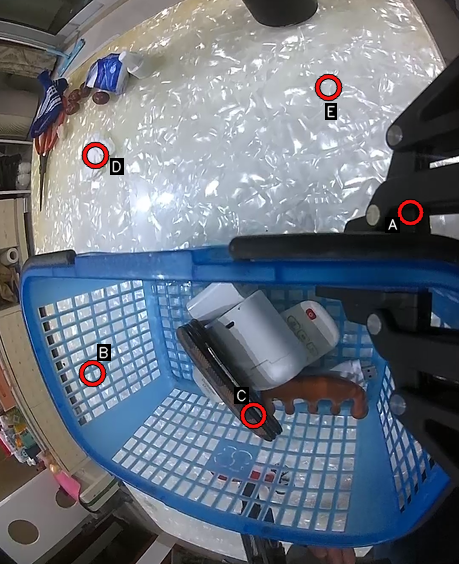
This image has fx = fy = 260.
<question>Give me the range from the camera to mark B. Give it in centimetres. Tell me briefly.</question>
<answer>Roughly 19.5 centimeters from the viewpoint.</answer>
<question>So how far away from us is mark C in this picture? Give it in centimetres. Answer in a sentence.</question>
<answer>That's 15.7 centimeters.</answer>
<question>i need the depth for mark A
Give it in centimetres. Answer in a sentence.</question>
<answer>I'd say 5.9 centimeters.</answer>
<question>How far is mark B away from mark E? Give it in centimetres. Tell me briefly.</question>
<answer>Looks like 30.6 centimeters.</answer>
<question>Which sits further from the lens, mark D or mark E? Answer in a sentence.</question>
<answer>Mark D lies farther out.</answer>
